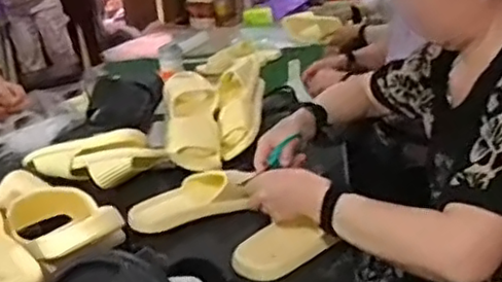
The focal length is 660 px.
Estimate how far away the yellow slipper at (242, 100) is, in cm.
140.6
